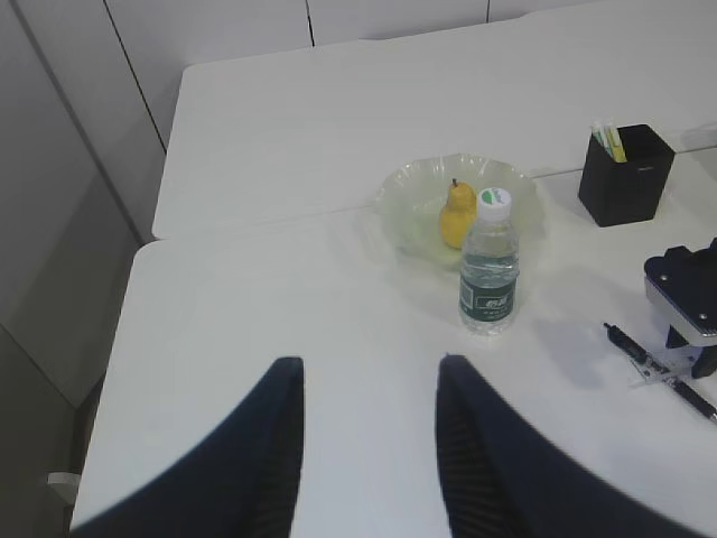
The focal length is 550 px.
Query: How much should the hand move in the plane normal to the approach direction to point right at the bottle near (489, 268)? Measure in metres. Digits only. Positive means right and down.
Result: [0.124, 0.140]
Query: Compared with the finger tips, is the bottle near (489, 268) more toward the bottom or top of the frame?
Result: top
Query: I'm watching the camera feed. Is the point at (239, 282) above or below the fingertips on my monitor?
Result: above
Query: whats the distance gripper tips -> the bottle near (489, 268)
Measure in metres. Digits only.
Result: 0.446
